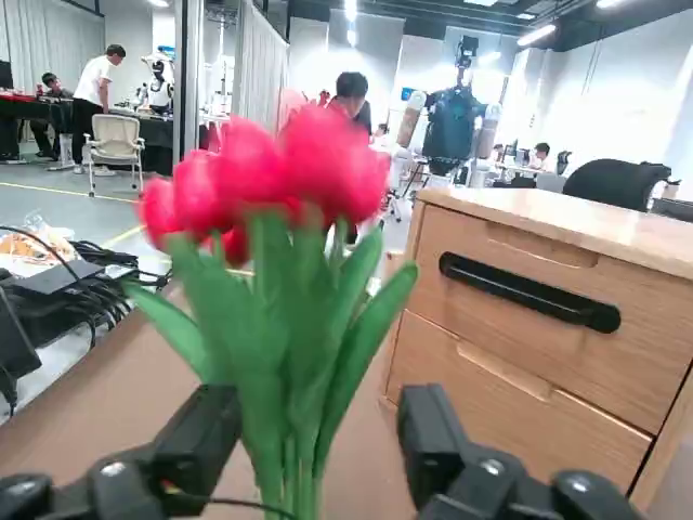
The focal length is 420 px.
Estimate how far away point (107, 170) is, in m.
5.26
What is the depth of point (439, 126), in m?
2.27
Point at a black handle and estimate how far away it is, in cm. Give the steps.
Location: (528, 294)
Edge pixels: (438, 264), (620, 323)
Apparent size = sqrt((620 - 438)^2 + (323 - 264)^2) = 191 px
True size ≈ 20.3 cm
Depth = focal length * true size / apparent size = 420 * 20.3 / 191 = 44.6 cm
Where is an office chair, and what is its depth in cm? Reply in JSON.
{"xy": [116, 143], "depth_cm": 466.2}
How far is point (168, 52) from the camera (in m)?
5.96
